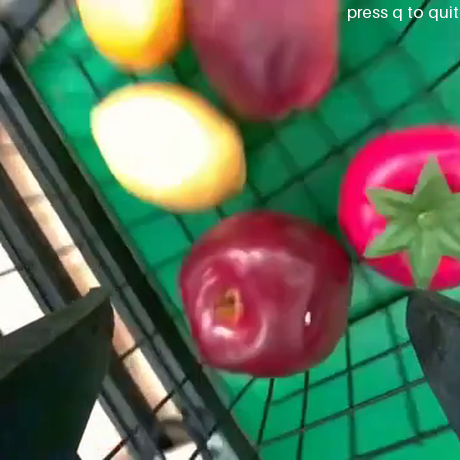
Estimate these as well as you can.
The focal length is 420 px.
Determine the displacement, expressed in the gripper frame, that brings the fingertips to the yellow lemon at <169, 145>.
3.6 cm to the left / 2.9 cm up / 9.1 cm forward.
